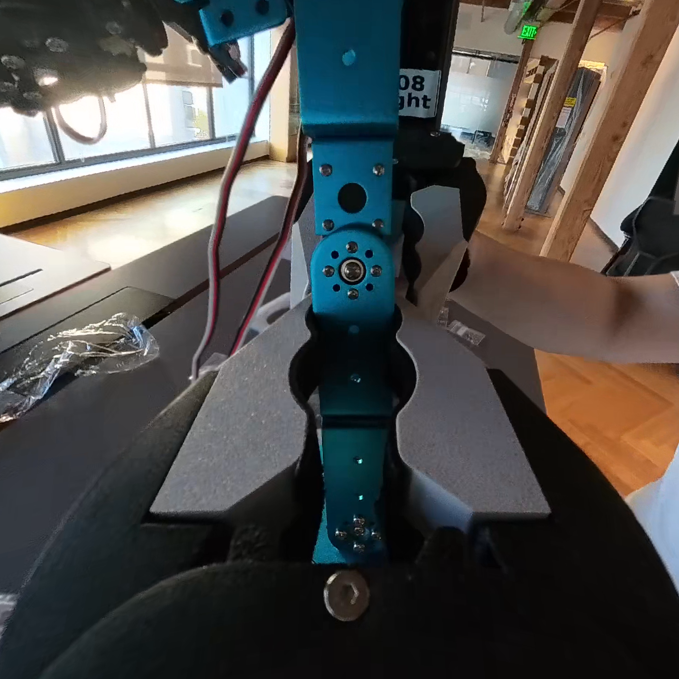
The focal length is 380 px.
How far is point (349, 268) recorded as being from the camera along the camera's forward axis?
11.0cm

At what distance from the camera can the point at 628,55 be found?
2.073 metres

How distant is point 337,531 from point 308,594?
9.6 centimetres

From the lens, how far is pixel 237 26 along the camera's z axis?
96 mm

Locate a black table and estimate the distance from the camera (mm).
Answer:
(26, 489), 367 mm

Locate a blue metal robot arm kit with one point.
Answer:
[348,122]

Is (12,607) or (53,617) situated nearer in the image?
(53,617)

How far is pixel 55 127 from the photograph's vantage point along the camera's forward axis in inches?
136.63

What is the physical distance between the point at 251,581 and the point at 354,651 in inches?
0.63

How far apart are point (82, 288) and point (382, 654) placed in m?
0.752

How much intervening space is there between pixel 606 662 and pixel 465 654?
0.016 m

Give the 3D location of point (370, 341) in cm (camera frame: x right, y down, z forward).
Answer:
(1.1, 0.1, 11.8)

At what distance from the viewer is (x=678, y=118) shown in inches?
156.65

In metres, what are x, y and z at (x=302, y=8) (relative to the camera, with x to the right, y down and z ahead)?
(-0.008, -0.074, 0.084)

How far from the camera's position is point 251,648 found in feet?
0.155

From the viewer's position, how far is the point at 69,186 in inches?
137.10

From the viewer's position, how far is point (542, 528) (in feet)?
0.198
